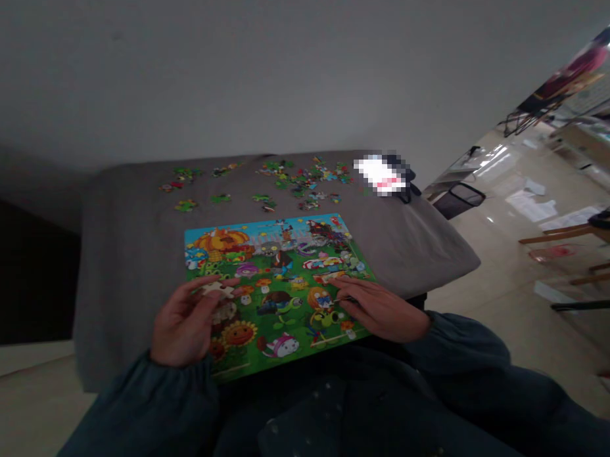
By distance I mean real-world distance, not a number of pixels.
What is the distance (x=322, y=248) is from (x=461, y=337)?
0.258 m

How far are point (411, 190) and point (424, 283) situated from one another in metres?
0.310

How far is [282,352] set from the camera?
28.4 centimetres

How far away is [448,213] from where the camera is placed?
1450 millimetres

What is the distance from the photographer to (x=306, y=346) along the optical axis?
0.954 feet

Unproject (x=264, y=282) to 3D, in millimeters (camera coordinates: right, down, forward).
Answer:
(-65, 118, 346)

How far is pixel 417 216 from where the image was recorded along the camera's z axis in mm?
491

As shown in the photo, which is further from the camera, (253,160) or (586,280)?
(586,280)

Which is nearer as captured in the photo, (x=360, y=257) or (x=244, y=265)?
(x=244, y=265)

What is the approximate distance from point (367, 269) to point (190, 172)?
457 mm

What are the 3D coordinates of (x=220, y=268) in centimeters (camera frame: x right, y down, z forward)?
(-13.7, 8.8, 35.6)

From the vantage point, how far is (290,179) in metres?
0.513

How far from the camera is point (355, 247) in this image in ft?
1.351

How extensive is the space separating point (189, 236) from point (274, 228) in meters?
0.147

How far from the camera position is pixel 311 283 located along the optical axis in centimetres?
35.4

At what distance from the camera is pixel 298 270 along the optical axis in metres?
0.367

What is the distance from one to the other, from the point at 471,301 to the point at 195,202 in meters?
1.589

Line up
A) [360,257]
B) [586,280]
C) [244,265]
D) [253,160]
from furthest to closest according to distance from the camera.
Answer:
[586,280] > [253,160] > [360,257] > [244,265]

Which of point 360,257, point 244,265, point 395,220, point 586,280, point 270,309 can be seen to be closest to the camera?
point 270,309

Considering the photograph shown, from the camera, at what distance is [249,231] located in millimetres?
412

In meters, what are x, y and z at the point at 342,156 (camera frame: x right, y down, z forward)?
(0.105, -0.267, 0.589)

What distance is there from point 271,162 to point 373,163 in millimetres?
276

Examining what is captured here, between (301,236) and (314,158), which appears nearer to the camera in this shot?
(301,236)
